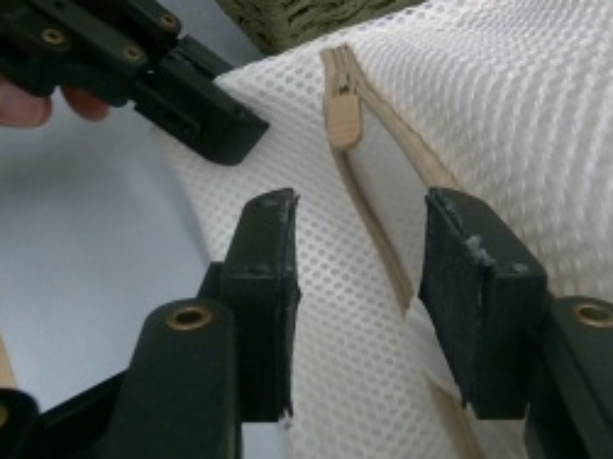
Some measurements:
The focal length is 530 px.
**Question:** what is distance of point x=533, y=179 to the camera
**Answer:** 11.3 cm

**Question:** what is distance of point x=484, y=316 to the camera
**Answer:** 7.4 cm

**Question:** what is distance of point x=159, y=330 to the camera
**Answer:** 7.0 cm

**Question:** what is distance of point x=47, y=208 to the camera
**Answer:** 26.6 cm

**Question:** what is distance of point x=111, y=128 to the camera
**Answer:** 28.1 cm

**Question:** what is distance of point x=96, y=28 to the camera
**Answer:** 16.1 cm

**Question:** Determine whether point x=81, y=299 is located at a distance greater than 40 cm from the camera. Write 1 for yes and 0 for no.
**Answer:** 0

